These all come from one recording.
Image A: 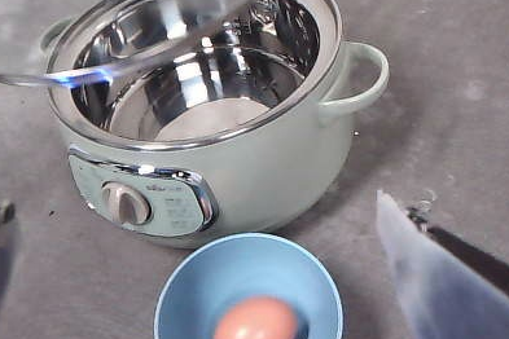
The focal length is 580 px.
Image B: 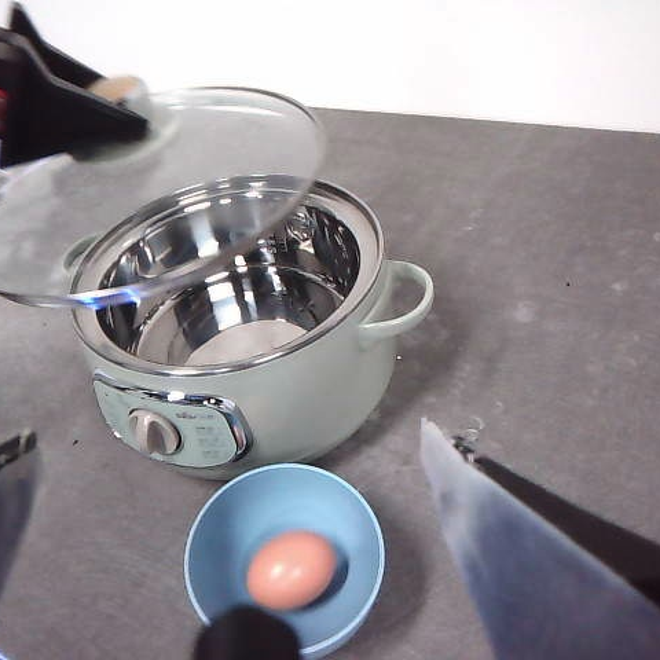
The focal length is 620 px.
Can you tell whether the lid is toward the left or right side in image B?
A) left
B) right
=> A)
